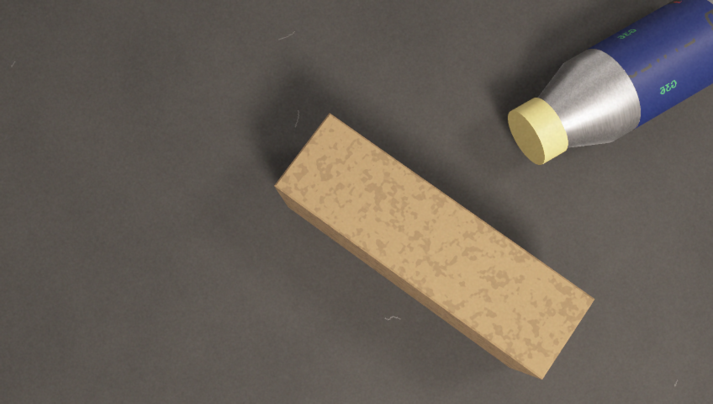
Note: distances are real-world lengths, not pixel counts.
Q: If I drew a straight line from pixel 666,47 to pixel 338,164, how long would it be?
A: around 0.162 m
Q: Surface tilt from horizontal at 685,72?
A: around 34°
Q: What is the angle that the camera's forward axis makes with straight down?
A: around 10°
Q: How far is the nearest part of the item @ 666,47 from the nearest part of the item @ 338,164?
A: around 0.048 m
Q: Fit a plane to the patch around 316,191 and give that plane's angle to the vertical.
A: around 90°
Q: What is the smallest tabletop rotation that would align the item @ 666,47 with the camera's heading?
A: around 61°
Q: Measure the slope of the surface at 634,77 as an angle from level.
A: around 8°
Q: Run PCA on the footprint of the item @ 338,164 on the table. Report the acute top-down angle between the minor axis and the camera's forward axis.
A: around 36°
